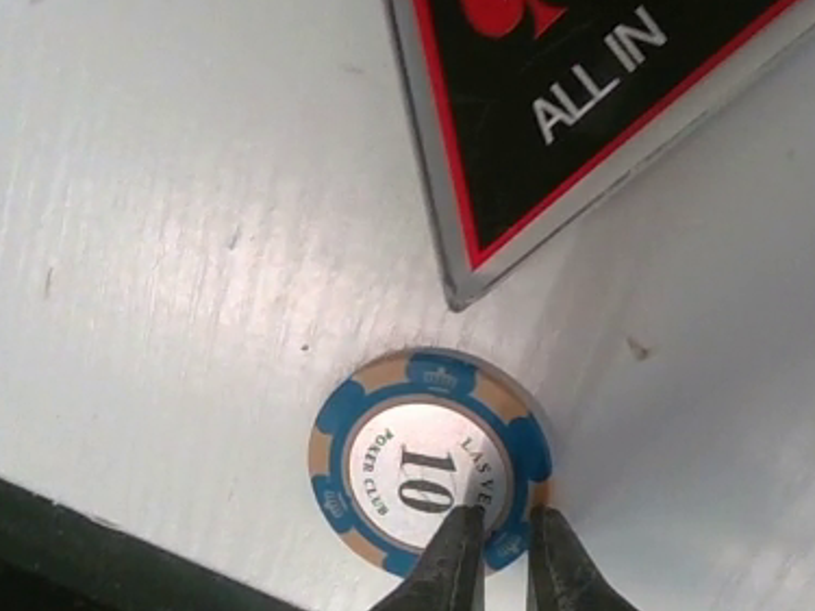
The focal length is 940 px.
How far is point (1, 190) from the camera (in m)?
0.147
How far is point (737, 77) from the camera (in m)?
0.115
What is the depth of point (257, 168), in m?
0.138
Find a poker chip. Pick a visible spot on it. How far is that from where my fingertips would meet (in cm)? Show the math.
Where the fingertips would meet: at (506, 522), depth ≈ 14.9 cm
Poker chip: at (429, 438), depth ≈ 14.8 cm
Ahead = object depth - fingertip depth = 14.8 - 14.9 = -0.1 cm
Right of the fingertips ≈ -1.2 cm
Down from the fingertips ≈ -1.3 cm
Straight-line distance = √(ahead² + right² + down²) = √((-0.1)² + (-1.2)² + (-1.3)²) = 1.8 cm
